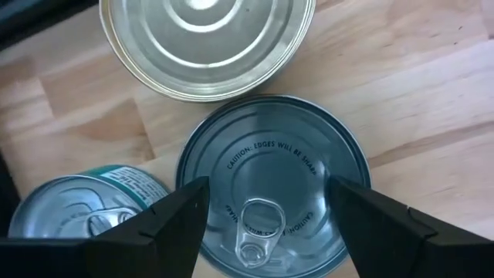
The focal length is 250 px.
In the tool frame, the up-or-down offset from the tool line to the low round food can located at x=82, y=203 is 0.5 in down.
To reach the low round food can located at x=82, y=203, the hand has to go left.
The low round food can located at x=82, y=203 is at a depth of 4.6 in.
